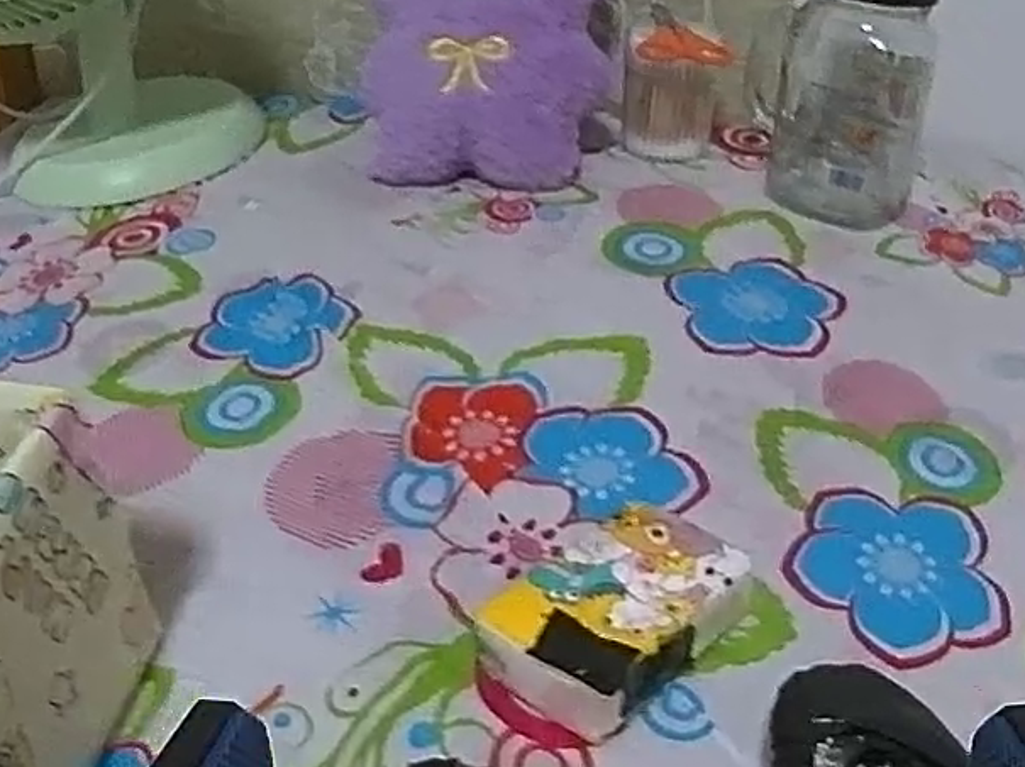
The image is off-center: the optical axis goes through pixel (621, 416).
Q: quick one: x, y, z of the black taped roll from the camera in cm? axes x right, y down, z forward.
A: (6.0, 7.8, 25.0)
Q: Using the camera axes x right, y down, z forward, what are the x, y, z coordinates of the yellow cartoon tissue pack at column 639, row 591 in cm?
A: (0.7, 4.5, 31.0)
